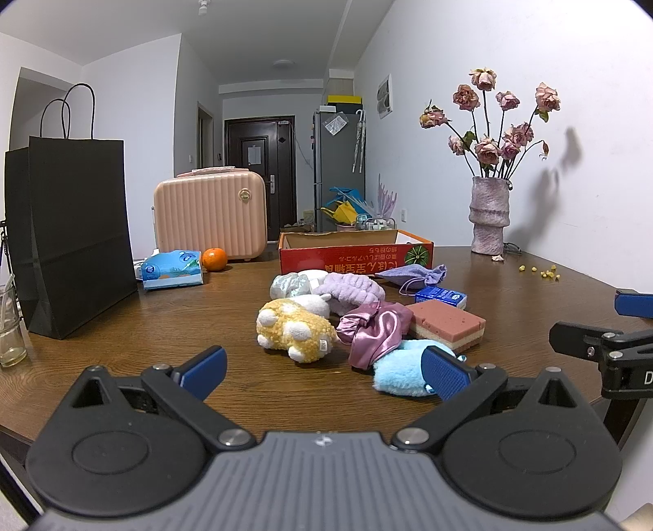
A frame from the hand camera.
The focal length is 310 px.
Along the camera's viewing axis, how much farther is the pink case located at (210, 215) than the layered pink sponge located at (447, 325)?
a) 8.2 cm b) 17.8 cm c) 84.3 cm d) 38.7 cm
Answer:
d)
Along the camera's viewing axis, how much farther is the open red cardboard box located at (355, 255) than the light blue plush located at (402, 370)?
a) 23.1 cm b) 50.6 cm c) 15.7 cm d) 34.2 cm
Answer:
d)
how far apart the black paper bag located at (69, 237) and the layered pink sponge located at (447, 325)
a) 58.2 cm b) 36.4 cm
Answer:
a)
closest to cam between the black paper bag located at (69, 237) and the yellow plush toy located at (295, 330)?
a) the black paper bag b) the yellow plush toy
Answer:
b)
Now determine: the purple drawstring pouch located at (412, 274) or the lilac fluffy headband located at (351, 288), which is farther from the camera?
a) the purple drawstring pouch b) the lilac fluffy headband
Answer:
a)
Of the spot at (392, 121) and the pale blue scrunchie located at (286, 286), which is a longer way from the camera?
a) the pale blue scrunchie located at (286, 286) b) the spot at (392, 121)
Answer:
b)
